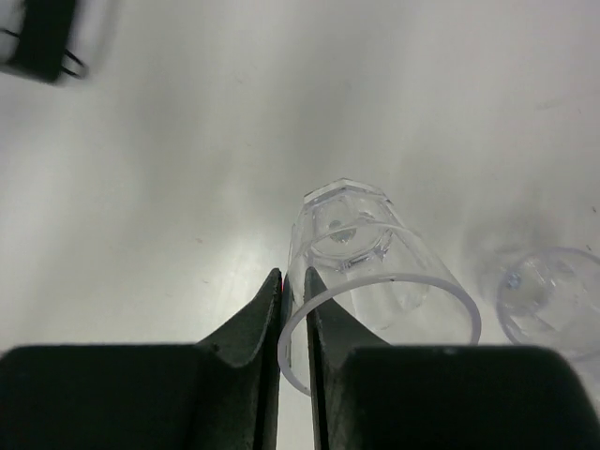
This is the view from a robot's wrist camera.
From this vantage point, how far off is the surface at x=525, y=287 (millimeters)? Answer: The surface at x=525, y=287 sits 261 mm from the camera.
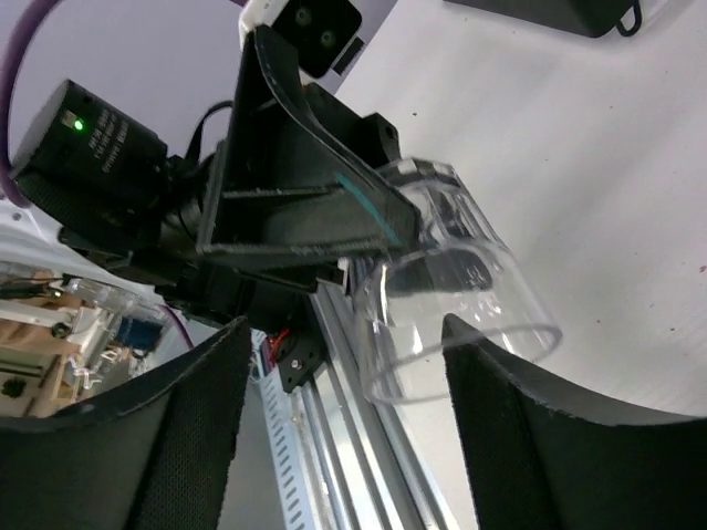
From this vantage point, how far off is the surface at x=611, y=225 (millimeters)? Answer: The surface at x=611, y=225 sits 265 mm from the camera.
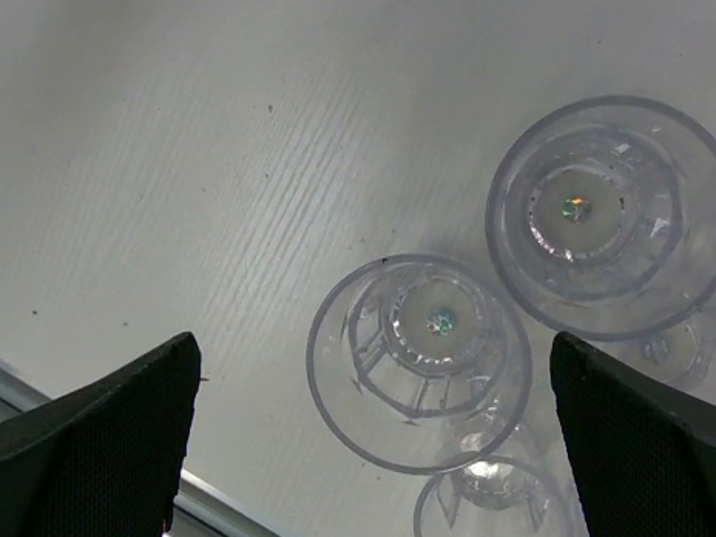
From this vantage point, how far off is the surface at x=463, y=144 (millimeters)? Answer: The surface at x=463, y=144 sits 292 mm from the camera.
